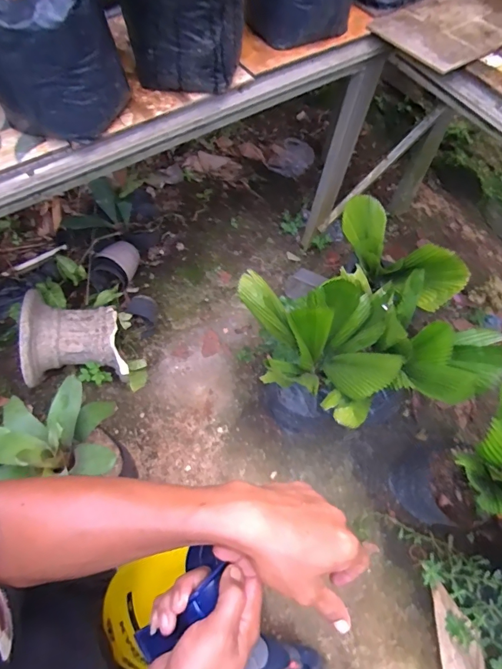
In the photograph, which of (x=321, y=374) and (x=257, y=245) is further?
(x=257, y=245)

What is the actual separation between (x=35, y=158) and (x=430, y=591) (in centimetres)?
142.2

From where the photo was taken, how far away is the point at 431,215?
75.28 inches

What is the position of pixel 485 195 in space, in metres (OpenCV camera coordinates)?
(0.956, -0.574, 1.752)

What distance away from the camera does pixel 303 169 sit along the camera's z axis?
1.92 meters

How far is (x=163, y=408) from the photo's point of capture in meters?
1.36

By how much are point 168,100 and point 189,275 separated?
2.775 feet

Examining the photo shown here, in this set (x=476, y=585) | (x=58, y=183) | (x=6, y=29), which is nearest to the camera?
(x=6, y=29)

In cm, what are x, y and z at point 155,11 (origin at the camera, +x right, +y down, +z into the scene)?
(-16.3, -54.7, 67.1)

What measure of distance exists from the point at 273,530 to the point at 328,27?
101.0 centimetres

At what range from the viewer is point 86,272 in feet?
4.71

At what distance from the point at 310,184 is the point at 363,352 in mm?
1090

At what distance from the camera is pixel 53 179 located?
733 millimetres

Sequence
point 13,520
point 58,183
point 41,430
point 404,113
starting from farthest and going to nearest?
point 404,113 → point 41,430 → point 58,183 → point 13,520

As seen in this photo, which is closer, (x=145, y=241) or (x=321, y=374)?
(x=321, y=374)

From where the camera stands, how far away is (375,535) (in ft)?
4.14

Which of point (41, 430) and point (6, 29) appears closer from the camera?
point (6, 29)

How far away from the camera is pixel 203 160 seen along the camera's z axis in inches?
72.16

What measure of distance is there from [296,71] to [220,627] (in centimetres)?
99.6

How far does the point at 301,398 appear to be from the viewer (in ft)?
4.10

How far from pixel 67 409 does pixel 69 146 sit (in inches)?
22.39

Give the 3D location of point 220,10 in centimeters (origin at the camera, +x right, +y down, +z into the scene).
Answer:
(-5.6, -57.7, 71.4)

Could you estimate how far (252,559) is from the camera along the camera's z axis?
12.39 inches
